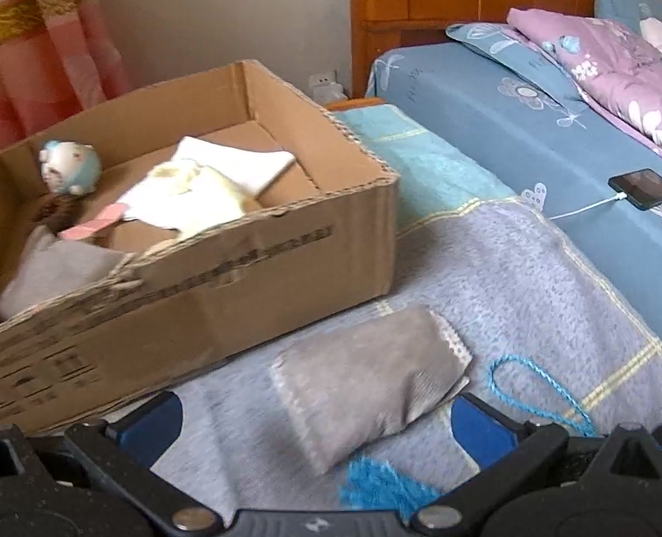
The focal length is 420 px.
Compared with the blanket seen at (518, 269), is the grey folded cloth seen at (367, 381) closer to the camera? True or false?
True.
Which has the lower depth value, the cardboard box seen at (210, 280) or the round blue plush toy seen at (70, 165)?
The cardboard box.
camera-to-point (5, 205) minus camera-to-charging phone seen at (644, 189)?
Roughly -0.235 meters.
